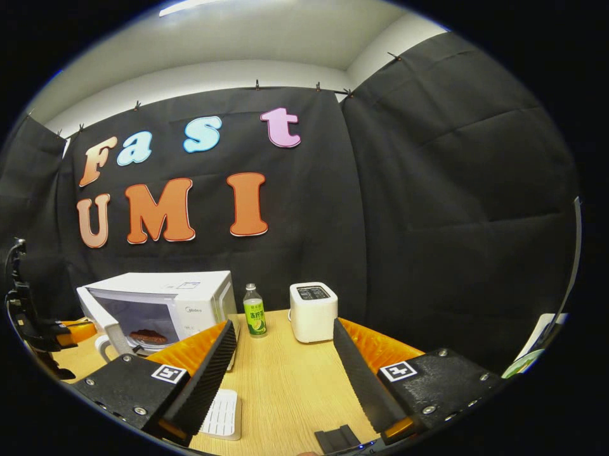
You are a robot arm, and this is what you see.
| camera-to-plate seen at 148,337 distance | 0.382 meters |
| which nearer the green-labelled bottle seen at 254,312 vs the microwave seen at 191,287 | the microwave |
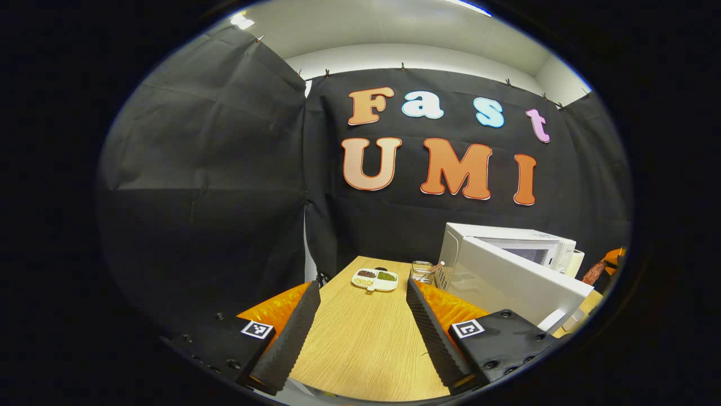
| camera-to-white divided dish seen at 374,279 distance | 0.596 meters |
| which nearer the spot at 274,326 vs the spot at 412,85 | the spot at 274,326 |
